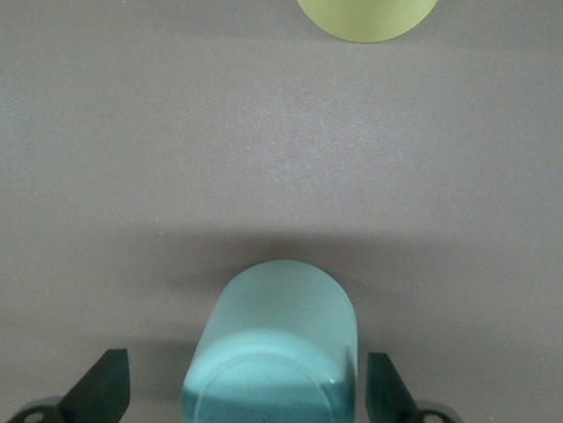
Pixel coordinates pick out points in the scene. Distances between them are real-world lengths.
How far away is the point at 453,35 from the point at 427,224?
0.300 ft

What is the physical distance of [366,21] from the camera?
0.179m

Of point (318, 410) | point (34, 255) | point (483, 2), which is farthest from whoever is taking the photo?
point (34, 255)

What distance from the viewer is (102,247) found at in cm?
21.0

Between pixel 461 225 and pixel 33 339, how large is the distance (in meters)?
0.231

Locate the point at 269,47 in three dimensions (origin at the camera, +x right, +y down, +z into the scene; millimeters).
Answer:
(-6, -81, 201)

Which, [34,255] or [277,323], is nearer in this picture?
[277,323]

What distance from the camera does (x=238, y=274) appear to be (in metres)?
0.206

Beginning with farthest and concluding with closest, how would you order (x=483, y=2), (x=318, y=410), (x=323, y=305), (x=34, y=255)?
1. (x=34, y=255)
2. (x=483, y=2)
3. (x=323, y=305)
4. (x=318, y=410)

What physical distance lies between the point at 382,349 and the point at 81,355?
0.158 meters

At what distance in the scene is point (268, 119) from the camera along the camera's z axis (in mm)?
202

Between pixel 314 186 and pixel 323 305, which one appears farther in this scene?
pixel 314 186

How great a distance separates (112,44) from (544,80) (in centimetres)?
21.3

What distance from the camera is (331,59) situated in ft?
0.652

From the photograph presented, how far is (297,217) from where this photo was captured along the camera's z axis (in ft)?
0.664

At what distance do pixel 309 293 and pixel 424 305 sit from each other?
0.067 m

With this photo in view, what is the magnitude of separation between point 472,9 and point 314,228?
0.129 m

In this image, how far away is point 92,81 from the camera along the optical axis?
20.7cm

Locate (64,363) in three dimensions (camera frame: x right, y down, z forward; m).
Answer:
(-0.116, 0.082, 0.214)

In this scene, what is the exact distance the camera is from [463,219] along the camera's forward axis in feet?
0.646

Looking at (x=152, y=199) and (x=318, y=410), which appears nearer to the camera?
(x=318, y=410)

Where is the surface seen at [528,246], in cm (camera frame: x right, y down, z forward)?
(11.9, 1.7, 19.5)

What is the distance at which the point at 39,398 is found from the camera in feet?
0.710
